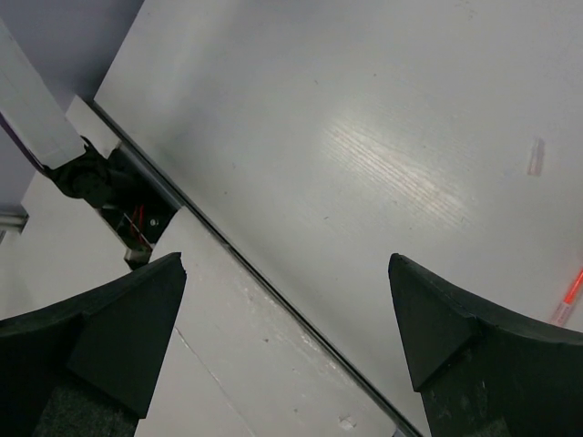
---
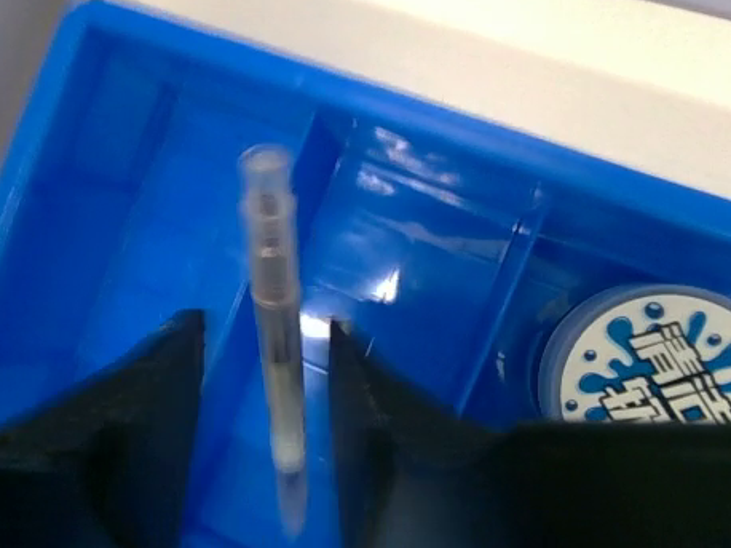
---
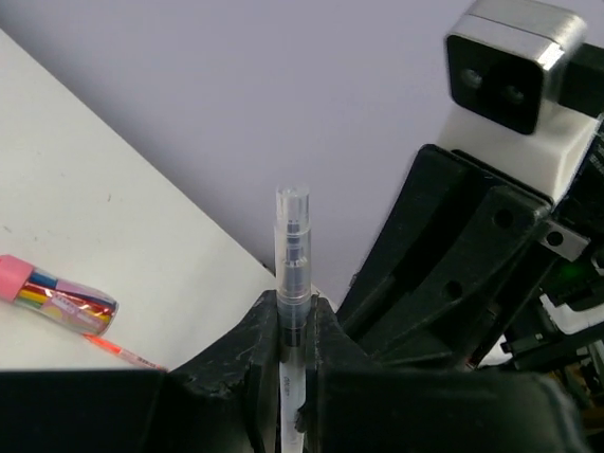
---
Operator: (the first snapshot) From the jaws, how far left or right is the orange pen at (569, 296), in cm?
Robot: Roughly 24.2 cm right.
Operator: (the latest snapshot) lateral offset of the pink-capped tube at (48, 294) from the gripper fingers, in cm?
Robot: Roughly 26.9 cm left for the pink-capped tube at (48, 294).
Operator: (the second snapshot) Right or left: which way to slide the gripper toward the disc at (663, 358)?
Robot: Should be right.
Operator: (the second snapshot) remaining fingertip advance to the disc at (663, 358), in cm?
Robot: Estimated 0.7 cm.
